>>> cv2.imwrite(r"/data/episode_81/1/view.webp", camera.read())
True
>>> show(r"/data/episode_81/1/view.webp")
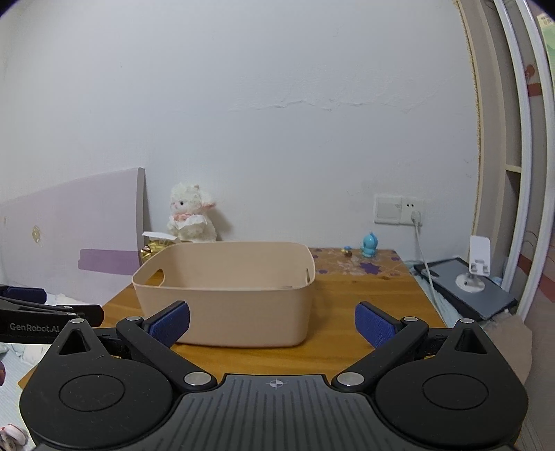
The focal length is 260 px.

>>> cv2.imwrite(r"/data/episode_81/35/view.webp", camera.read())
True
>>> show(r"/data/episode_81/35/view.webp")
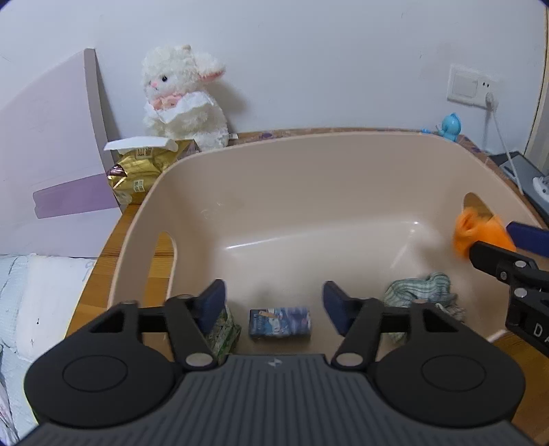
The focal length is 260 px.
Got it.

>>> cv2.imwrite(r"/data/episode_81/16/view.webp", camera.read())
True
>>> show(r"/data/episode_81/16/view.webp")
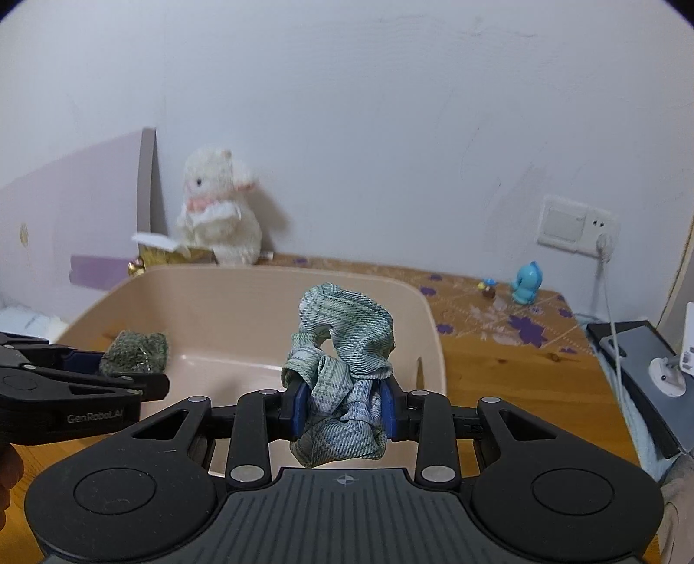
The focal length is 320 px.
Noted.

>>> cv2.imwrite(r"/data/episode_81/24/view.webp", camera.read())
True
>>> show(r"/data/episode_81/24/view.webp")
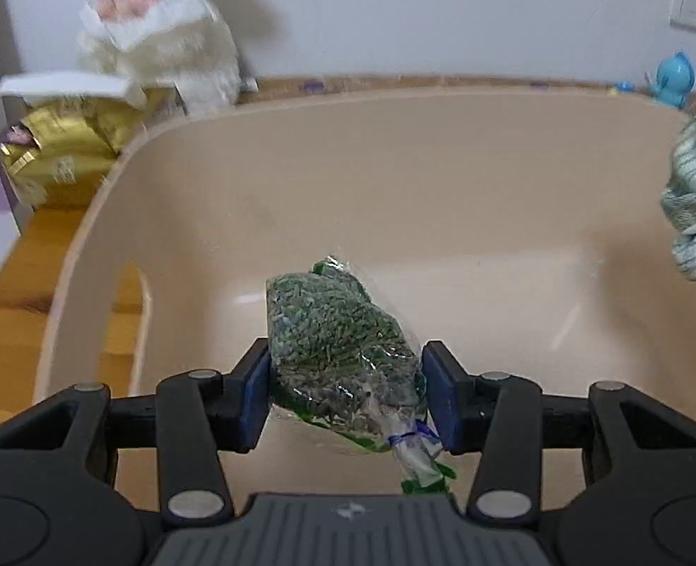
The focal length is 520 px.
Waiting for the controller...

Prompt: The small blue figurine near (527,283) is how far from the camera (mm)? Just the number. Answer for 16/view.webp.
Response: 466

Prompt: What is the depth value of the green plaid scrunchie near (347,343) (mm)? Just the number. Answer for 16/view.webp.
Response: 128

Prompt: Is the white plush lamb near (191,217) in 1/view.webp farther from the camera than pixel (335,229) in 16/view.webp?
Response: Yes.

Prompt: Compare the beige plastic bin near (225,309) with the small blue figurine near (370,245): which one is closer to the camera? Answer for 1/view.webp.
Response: beige plastic bin

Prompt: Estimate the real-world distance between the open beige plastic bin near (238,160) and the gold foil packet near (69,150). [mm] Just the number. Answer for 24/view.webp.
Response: 193

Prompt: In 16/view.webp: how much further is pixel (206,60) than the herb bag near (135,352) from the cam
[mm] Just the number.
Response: 262

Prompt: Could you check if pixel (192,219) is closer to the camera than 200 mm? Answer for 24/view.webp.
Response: No.

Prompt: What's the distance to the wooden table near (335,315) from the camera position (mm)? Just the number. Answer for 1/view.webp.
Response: 475

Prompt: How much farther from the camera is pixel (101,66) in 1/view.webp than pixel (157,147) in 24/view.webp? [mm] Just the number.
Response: 488

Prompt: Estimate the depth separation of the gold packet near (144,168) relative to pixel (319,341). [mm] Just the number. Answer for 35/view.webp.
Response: 149

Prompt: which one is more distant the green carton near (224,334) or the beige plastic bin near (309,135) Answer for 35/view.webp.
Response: beige plastic bin

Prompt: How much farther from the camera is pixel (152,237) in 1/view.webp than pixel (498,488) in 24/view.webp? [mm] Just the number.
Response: 629

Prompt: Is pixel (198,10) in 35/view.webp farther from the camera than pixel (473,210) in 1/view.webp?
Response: No.

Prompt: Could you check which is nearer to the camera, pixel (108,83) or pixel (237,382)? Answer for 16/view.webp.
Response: pixel (237,382)

